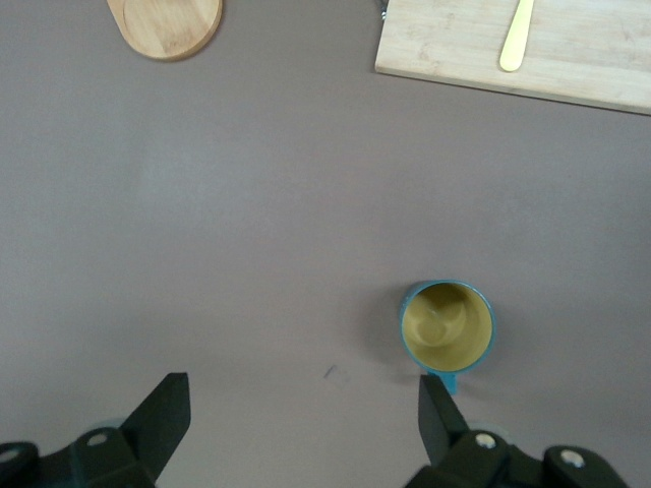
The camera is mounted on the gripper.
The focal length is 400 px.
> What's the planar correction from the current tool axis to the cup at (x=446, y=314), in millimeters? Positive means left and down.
-139, 34
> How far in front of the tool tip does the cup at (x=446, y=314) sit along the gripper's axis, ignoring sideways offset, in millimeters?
268
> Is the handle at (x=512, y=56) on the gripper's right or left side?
right
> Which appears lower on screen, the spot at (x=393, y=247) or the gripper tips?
the gripper tips
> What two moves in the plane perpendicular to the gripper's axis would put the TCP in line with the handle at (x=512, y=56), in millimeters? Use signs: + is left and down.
-207, -246
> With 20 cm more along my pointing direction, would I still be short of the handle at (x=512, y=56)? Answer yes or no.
yes
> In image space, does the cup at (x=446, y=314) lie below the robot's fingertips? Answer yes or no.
no
